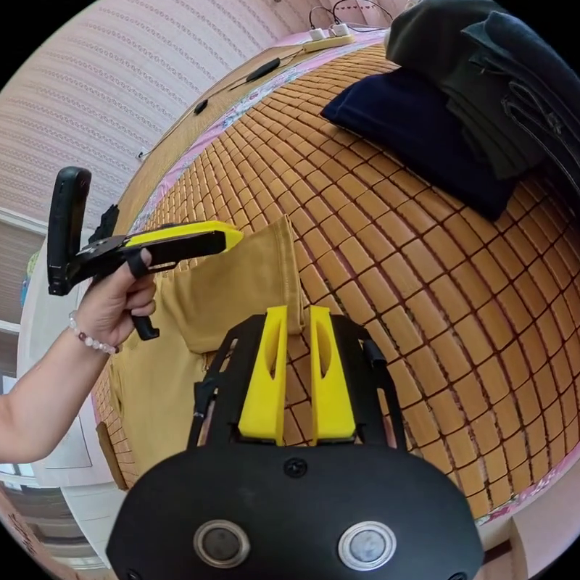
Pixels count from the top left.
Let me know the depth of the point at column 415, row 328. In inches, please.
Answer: 5.6 inches from the camera.
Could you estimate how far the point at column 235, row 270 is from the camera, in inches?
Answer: About 10.3 inches.
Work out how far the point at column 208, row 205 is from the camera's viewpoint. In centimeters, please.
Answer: 34.8 centimeters from the camera.
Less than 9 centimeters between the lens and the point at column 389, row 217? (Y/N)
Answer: N
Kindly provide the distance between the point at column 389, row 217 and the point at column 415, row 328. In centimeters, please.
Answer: About 10.6 centimeters, straight-line.
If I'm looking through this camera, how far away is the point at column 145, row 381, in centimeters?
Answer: Its depth is about 34.7 centimeters.
